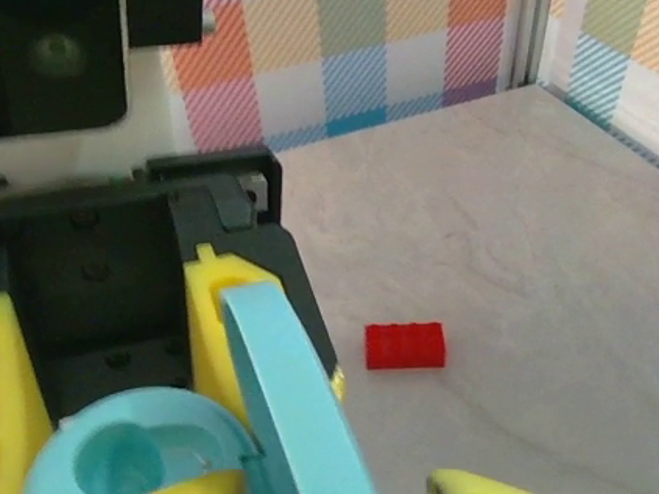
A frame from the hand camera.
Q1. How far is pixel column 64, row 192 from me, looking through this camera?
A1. Around 0.140 meters.

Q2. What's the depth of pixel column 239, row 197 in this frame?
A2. Around 0.147 meters.

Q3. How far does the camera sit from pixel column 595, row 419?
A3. Around 0.445 meters.

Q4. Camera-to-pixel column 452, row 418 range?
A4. Around 0.454 meters.

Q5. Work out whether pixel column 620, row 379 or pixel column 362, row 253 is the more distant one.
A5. Pixel column 362, row 253.

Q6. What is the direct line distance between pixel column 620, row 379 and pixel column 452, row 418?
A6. Around 0.137 meters.

